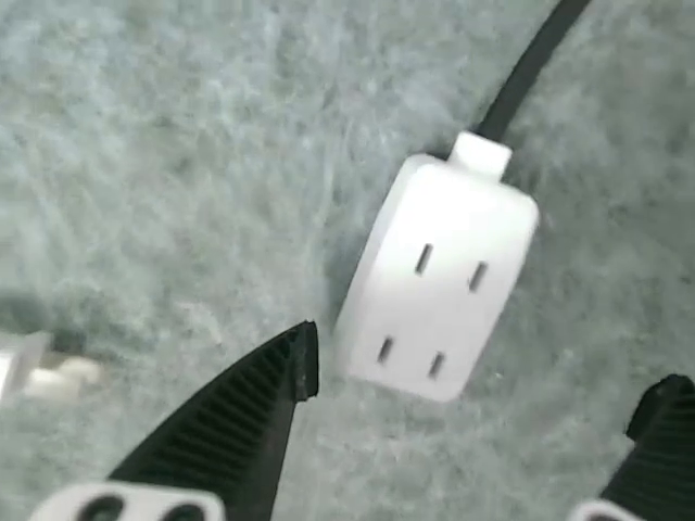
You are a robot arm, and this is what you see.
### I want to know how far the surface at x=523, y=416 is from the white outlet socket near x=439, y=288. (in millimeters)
About 61mm.

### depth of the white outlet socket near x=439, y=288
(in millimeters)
About 108mm.

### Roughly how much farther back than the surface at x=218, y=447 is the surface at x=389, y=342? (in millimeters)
About 26mm.

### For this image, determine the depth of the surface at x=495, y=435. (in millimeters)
About 147mm.

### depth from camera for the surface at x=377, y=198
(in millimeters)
About 117mm.

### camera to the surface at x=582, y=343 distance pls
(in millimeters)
About 133mm.

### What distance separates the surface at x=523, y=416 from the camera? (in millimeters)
About 143mm.

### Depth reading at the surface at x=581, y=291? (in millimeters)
About 126mm.

